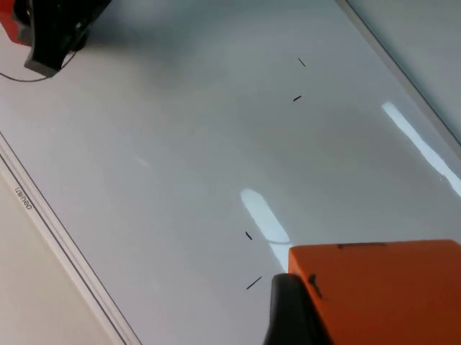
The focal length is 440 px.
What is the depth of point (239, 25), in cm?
46.2
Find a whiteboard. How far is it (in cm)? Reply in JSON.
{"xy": [170, 145], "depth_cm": 41.5}
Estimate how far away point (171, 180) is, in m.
0.41
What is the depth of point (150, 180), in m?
0.40
